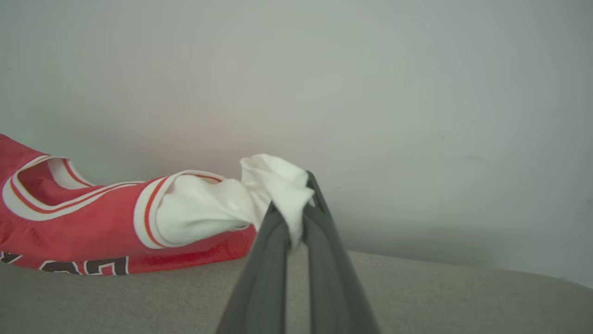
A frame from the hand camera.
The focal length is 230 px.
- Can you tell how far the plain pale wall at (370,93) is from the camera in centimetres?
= 23.7
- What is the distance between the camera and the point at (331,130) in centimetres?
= 27.3
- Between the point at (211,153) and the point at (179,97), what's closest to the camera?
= point at (179,97)
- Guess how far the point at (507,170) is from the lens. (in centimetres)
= 27.6
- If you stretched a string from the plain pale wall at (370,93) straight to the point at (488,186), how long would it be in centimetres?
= 22.1
